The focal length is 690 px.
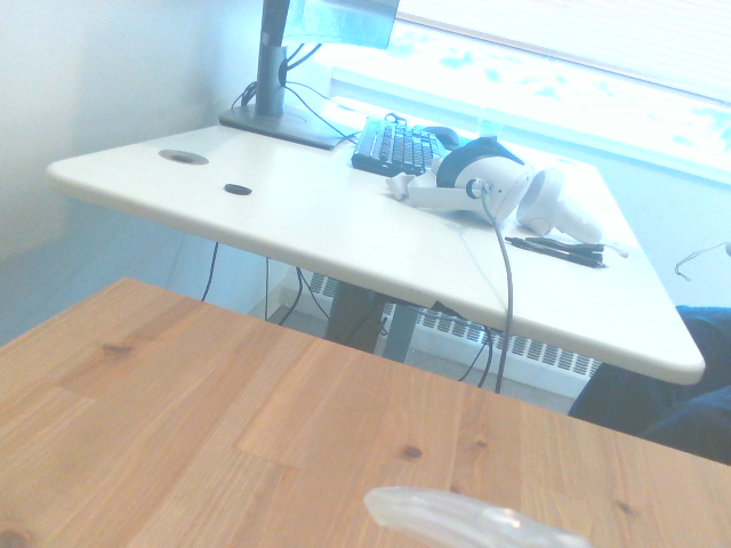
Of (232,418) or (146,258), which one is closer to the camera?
(232,418)

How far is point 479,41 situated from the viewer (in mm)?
2328

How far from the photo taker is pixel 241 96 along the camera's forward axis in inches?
63.96

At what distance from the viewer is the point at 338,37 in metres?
1.410

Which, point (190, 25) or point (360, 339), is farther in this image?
point (190, 25)

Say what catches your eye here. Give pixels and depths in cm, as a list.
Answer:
- white desk [343, 227]: 94.4 cm
- bottle [468, 521]: 43.1 cm
- headset [484, 178]: 109.7 cm
- keyboard [394, 147]: 153.1 cm

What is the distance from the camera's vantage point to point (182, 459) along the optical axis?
0.429 m

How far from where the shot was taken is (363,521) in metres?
0.412

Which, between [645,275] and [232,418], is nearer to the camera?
[232,418]

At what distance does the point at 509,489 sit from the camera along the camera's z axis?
18.77 inches

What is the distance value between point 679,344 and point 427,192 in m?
0.467

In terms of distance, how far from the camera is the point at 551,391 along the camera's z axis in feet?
7.748

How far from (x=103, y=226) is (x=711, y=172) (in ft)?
6.360

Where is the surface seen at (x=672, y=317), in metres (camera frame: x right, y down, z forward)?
(0.386, 0.055, 0.877)

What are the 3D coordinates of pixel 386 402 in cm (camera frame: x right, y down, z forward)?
(1.7, 10.2, 55.0)

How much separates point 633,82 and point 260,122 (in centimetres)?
138.2

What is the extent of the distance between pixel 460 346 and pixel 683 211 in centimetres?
88.6

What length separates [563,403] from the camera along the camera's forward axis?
2301 millimetres
